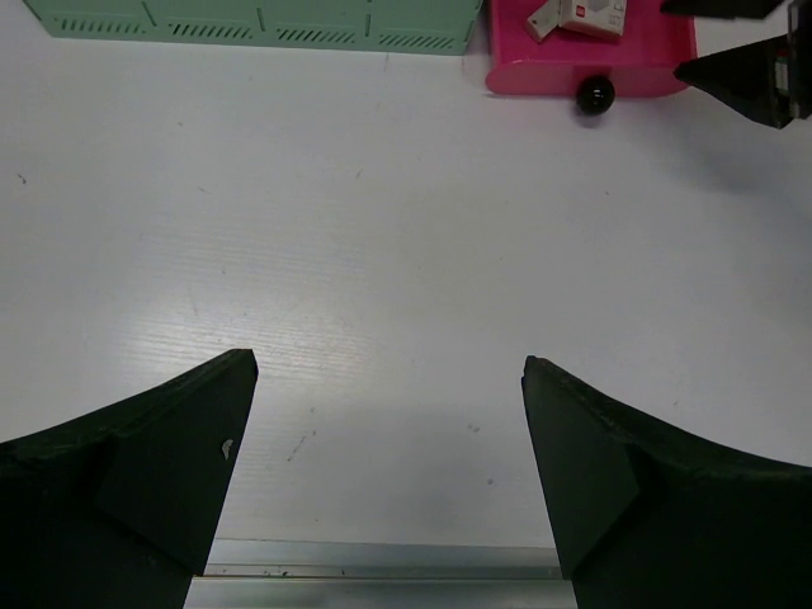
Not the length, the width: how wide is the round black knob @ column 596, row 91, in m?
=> About 0.029 m
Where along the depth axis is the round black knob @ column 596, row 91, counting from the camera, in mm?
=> About 393 mm
